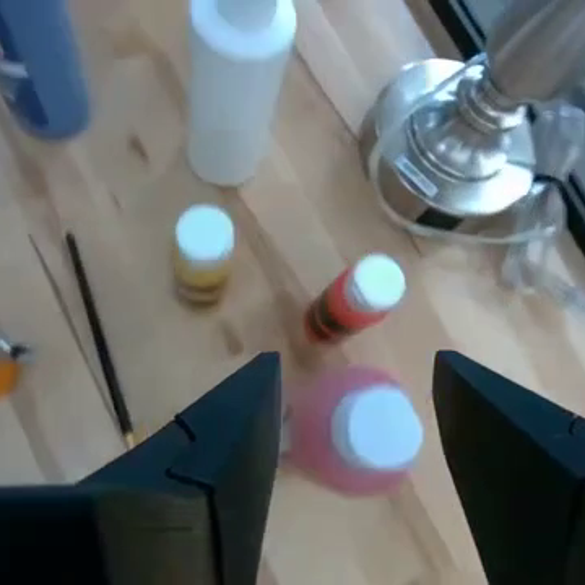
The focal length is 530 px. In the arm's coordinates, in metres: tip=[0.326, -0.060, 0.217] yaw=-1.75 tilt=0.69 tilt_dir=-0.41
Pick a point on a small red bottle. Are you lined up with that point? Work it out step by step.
Small red bottle: pixel (351, 304)
Where the gripper would land if lowered straight down: (269, 429)
Error right in the picture ≈ 0.033 m
Error up in the picture ≈ 0.058 m
Picture right, in the arm's axes = (cos(yaw), sin(yaw)) = (cos(-1.75), sin(-1.75)) = (-0.178, -0.984)
Picture up, in the arm's axes = (-sin(yaw), cos(yaw)) = (0.984, -0.178)
Move = error right × picture right + error up × picture up = 0.033 × (-0.178, -0.984) + 0.058 × (0.984, -0.178) = (0.051, -0.043) m
Target = tip + move = (0.326, -0.060) + (0.051, -0.043) = (0.377, -0.103) m
Distance to move = √(0.051² + (-0.043)²) = 0.067 m
Lined up (within 0.02 m)? 0.067 ≥ 0.02, so no
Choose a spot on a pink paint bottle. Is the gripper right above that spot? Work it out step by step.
Pink paint bottle: pixel (361, 431)
Where the gripper would land if lowered straight down: (269, 429)
Error right in the picture ≈ 0.017 m
Error up in the picture ≈ -0.008 m
Picture right, in the arm's axes = (cos(yaw), sin(yaw)) = (cos(-1.75), sin(-1.75)) = (-0.178, -0.984)
Picture up, in the arm's axes = (-sin(yaw), cos(yaw)) = (0.984, -0.178)
Move = error right × picture right + error up × picture up = 0.017 × (-0.178, -0.984) + (-0.008) × (0.984, -0.178) = (-0.011, -0.015) m
Target = tip + move = (0.326, -0.060) + (-0.011, -0.015) = (0.315, -0.075) m
Distance to move = √((-0.011)² + (-0.015)²) = 0.019 m
Lined up (within 0.02 m)? 0.019 < 0.02, so yes
